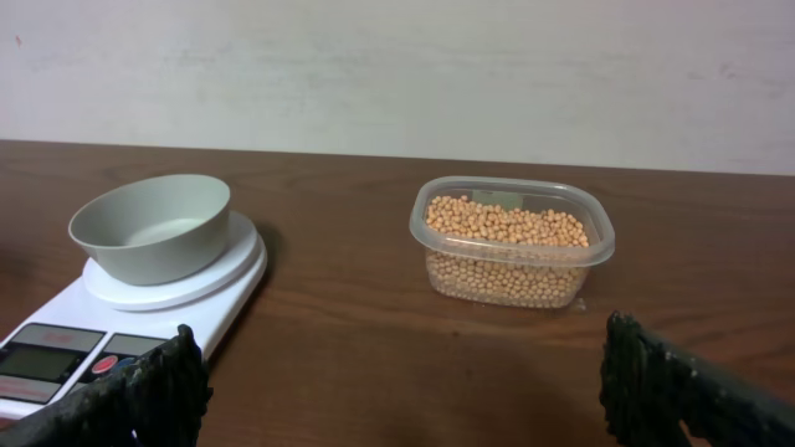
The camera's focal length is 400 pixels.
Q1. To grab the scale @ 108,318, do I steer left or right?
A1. Left.

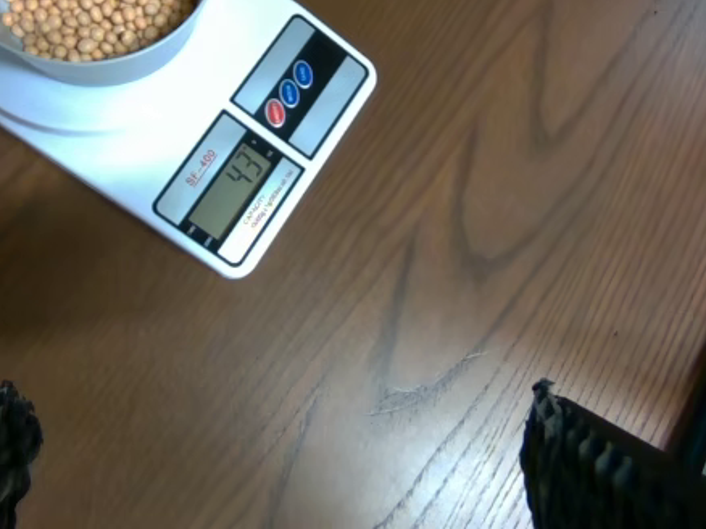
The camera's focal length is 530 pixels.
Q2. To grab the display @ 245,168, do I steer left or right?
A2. Left.

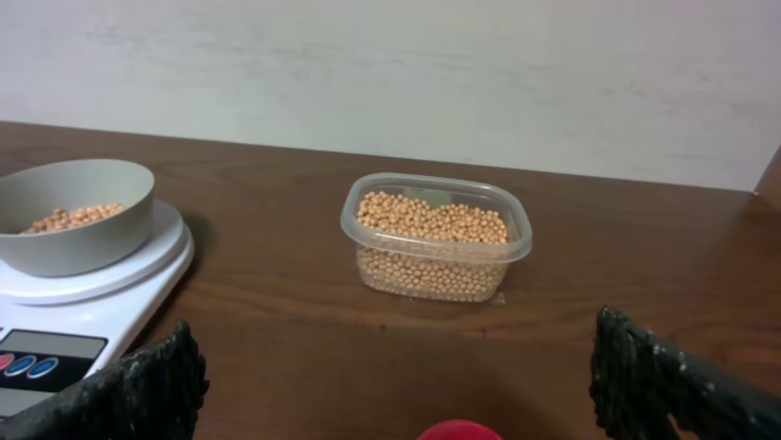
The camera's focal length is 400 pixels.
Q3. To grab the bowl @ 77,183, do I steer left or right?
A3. Left.

